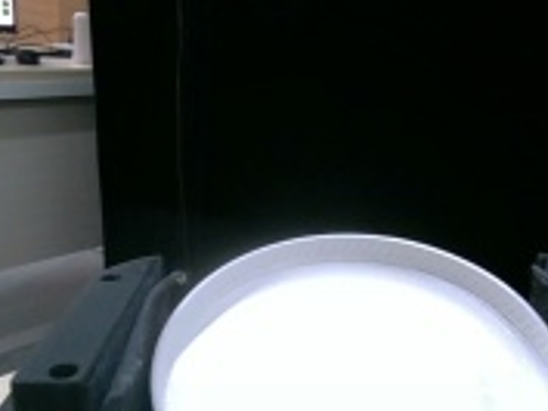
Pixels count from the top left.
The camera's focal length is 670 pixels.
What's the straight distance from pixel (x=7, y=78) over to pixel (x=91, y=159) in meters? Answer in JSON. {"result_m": 0.31}
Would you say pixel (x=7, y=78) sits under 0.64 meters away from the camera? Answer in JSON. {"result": false}
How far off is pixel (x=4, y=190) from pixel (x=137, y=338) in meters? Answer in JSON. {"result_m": 1.68}
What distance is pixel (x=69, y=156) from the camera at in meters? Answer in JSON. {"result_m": 1.75}
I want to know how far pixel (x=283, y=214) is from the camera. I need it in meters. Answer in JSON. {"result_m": 1.48}
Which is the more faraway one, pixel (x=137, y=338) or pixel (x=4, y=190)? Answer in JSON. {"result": "pixel (x=4, y=190)"}
